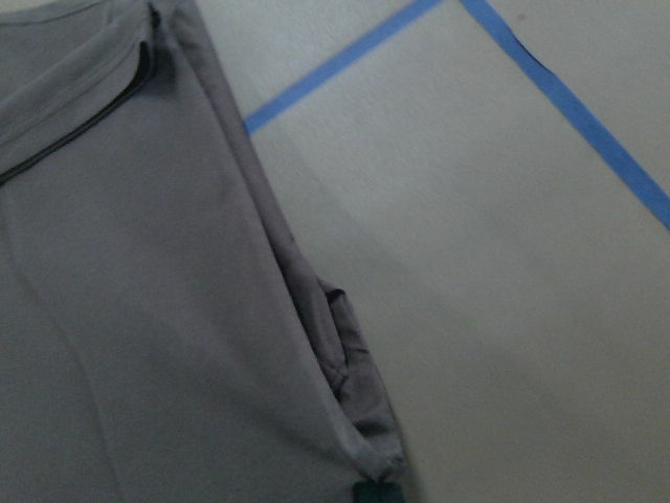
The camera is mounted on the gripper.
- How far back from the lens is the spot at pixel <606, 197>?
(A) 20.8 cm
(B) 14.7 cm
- A
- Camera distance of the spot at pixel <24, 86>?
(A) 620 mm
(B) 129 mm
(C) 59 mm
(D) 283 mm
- D
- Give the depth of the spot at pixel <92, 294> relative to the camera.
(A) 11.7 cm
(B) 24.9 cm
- B
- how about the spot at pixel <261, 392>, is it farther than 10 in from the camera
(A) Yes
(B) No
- B
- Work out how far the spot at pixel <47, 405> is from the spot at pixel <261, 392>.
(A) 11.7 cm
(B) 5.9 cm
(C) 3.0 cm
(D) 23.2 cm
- A
